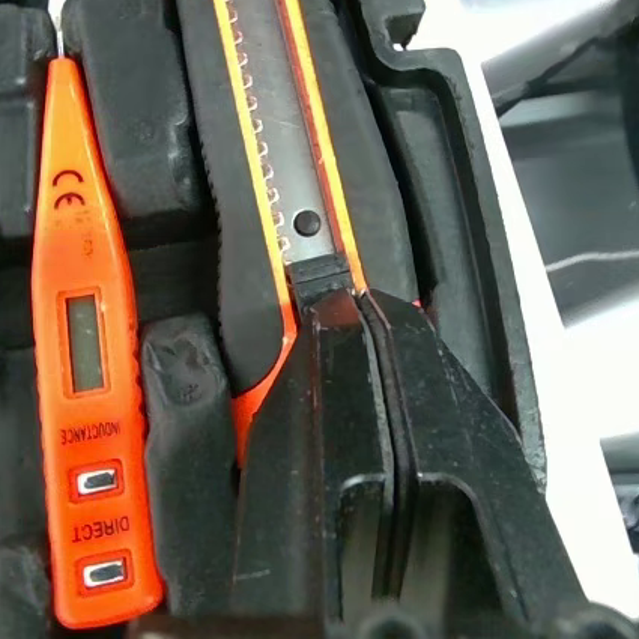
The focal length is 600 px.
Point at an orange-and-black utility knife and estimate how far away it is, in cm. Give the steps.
Pixel: (298, 166)
Endpoints: (212, 186), (387, 162)
Span in pixels = sqrt((387 - 212)^2 + (186 - 162)^2) = 177 px
Actual span ≈ 3.3 cm
Distance from the camera = focal length * actual span / span in pixels = 600 * 3.3 / 177 = 11.2 cm
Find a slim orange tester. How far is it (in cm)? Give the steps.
Pixel: (107, 582)
Endpoints: (33, 313), (135, 304)
Span in pixels = sqrt((135 - 33)^2 + (313 - 304)^2) = 102 px
Actual span ≈ 1.7 cm
Distance from the camera = focal length * actual span / span in pixels = 600 * 1.7 / 102 = 10.0 cm
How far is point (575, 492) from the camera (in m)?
0.12
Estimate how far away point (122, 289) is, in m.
0.11
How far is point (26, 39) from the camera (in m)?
0.12
